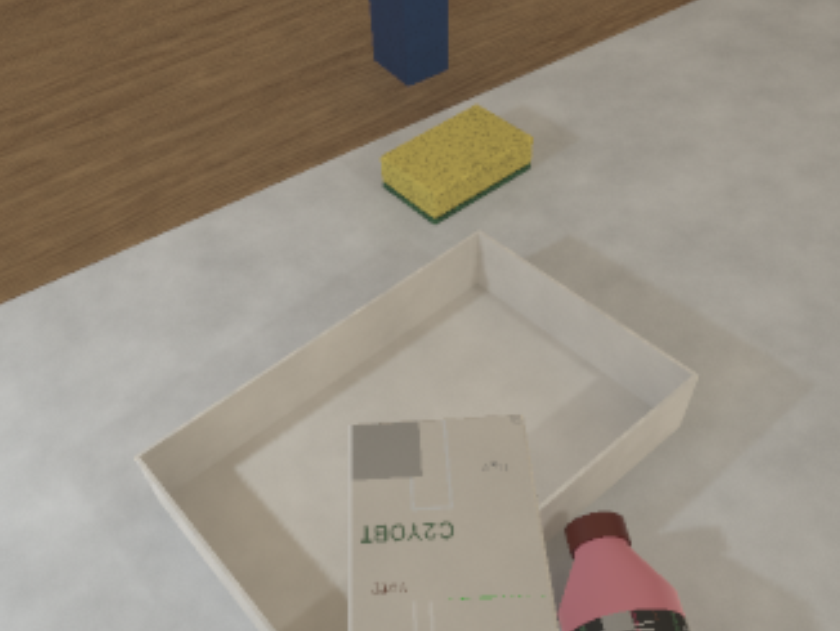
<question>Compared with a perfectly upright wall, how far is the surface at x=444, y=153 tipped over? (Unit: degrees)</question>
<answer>About 90 deg</answer>
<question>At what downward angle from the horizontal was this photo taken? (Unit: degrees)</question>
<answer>About 47 deg</answer>
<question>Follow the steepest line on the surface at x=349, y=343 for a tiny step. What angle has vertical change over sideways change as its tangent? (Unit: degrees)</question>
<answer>About 90 deg</answer>
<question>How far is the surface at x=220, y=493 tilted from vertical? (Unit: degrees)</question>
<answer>About 90 deg</answer>
